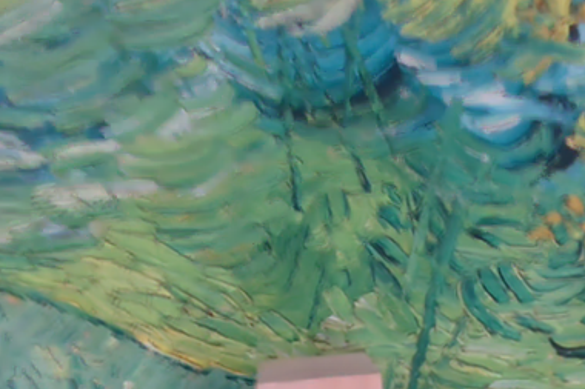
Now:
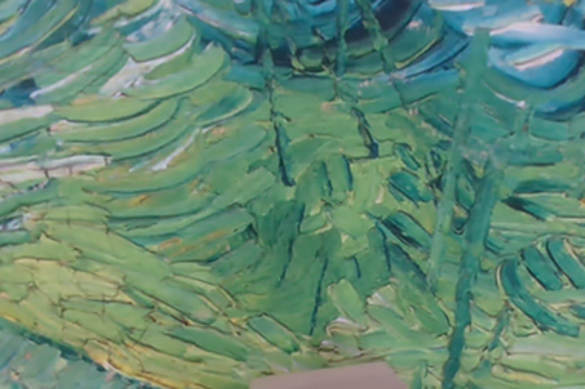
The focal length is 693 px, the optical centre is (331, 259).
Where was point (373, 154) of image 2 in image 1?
[366, 191]
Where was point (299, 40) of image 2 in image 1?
[314, 102]
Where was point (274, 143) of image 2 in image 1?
[290, 179]
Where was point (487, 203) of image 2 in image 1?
[453, 232]
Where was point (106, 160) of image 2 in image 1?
[159, 187]
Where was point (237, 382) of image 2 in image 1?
[248, 363]
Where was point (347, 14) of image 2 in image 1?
[352, 84]
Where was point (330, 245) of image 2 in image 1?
[327, 258]
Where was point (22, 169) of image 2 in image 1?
[91, 189]
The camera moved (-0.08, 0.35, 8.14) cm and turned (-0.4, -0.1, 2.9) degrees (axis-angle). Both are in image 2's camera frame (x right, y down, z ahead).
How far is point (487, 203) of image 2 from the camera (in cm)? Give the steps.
Same point in image 1: (453, 232)
Lens distortion: small
Without the rotation = (453, 232) rotated by (0.4, 0.1, -2.9) degrees = (453, 221)
Disparity in x = 453 - 487 = -34 px
Pixels from centre = 453 - 331 = 122 px
Depth = (focal length × move right - pixels from centre × move ahead) / disparity = (693 × (-0.08) - 122 × 8.14) / (-34) = (-55.44 - 993.08) / (-34) = -1048.52 / (-34) = 30.8 cm
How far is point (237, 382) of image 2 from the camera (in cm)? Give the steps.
Same point in image 1: (248, 363)
Lens distortion: small
Without the rotation = (248, 363) rotated by (0.4, 0.1, -2.9) degrees = (255, 362)
Disparity in y = 362 - 382 = -20 px
Pixels from centre = 362 - 259 = 103 px
Depth = (focal length × move down - pixels from centre × move ahead) / disparity = (693 × 0.35 - 103 × 8.14) / (-20) = (242.55 - 838.42) / (-20) = -595.87 / (-20) = 29.8 cm
